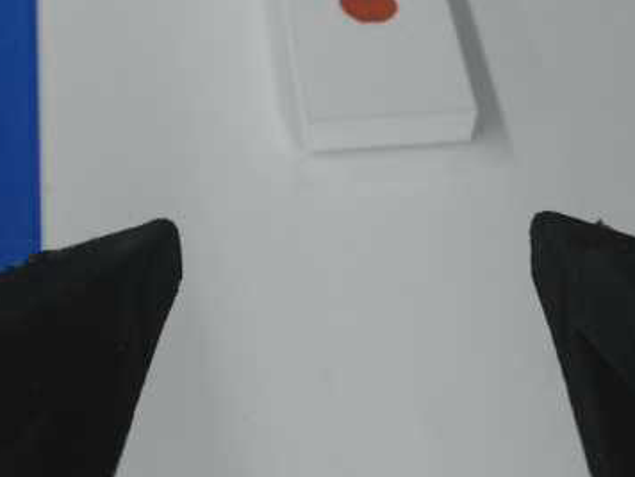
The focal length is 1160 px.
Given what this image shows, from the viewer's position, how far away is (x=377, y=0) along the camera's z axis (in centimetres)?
39.0

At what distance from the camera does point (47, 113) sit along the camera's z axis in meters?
0.374

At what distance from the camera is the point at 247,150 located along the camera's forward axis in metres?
0.371

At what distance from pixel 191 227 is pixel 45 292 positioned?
0.238 metres

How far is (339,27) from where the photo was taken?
0.383m

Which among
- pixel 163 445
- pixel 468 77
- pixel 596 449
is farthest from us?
pixel 468 77

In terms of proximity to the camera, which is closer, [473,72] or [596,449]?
[596,449]

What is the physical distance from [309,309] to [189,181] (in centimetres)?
5.8

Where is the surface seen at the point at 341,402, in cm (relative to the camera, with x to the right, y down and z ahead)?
(0.7, 4.6, 32.6)

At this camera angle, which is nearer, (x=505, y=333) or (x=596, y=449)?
(x=596, y=449)

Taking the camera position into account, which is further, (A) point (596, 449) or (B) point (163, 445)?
(B) point (163, 445)

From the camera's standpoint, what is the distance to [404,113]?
366mm

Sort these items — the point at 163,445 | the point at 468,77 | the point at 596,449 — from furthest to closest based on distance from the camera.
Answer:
1. the point at 468,77
2. the point at 163,445
3. the point at 596,449

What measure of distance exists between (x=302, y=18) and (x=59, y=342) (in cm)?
28.3

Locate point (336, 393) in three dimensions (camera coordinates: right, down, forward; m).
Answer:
(0.005, 0.043, 0.327)

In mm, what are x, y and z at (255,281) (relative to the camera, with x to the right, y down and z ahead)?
(-18, 13, 346)

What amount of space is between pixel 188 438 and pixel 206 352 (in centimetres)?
2.6

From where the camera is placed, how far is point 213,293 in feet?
1.124

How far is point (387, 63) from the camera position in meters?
0.376

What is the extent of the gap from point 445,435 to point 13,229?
142mm

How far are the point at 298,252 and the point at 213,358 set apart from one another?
0.142ft

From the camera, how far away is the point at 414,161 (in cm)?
37.4

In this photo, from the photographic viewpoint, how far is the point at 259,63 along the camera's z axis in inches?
15.40
